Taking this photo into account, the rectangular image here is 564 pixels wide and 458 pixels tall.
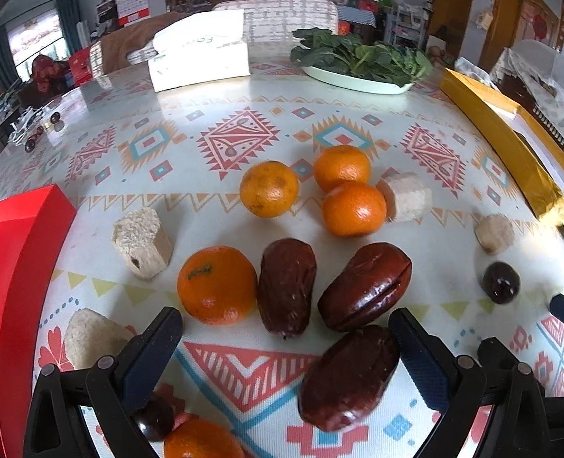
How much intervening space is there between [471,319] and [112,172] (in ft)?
0.983

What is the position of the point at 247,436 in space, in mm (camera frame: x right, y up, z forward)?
(-16, -92, 79)

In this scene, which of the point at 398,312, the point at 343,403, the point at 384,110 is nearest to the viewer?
the point at 343,403

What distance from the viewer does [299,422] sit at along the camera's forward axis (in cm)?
8.3

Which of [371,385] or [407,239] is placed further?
[407,239]

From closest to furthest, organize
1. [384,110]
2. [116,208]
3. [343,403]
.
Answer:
[343,403] → [116,208] → [384,110]

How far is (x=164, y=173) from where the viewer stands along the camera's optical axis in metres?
0.174

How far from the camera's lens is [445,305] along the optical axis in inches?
4.40

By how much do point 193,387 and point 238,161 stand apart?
153 mm

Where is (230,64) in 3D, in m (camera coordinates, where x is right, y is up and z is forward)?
(-0.070, 0.221, 0.267)

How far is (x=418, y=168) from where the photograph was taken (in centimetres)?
17.7

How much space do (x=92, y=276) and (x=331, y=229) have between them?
155mm

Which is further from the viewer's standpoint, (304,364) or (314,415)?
(304,364)

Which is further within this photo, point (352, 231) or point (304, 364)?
point (352, 231)

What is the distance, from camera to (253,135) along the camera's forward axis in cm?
20.0

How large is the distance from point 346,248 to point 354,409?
88mm

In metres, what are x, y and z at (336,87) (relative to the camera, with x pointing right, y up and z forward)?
(0.068, 0.180, 0.267)

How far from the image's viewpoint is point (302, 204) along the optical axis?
0.503ft

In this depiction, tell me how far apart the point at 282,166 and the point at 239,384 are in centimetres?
11.4

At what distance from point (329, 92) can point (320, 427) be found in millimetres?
308

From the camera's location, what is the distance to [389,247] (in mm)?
102

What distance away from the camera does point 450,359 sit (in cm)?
5.9

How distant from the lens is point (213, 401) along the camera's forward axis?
88mm
